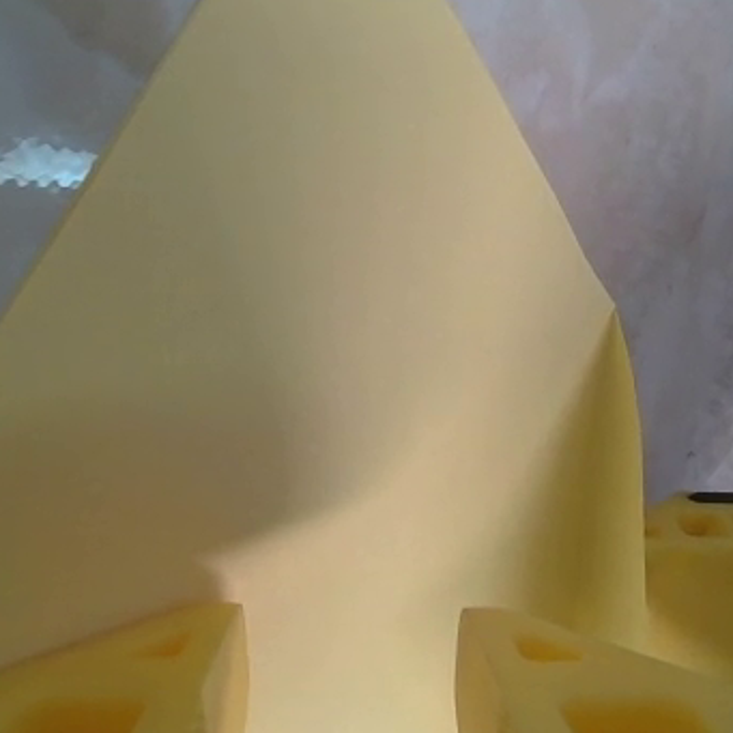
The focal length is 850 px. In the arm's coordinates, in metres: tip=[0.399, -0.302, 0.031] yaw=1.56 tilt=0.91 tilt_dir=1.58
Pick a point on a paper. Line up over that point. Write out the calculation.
Paper: pixel (304, 377)
Going straight down, the gripper lands at: (265, 593)
Offset right in the picture: about 0.008 m
Offset up in the picture: about 0.026 m
Picture right, in the arm's axes = (cos(yaw), sin(yaw)) = (cos(1.56), sin(1.56)) = (0.011, 1.000)
Picture up, in the arm's axes = (-sin(yaw), cos(yaw)) = (-1.000, 0.011)
Move = offset right * picture right + offset up * picture up = 0.008 * (0.011, 1.000) + 0.026 * (-1.000, 0.011) = (-0.026, 0.008) m
Target = tip + move = (0.399, -0.302) + (-0.026, 0.008) = (0.373, -0.294) m
Length of the move = sqrt((-0.026)^2 + 0.008^2) = 0.027 m
Lined up to begin with (within 0.02 m)? 0.027 >= 0.02, so no
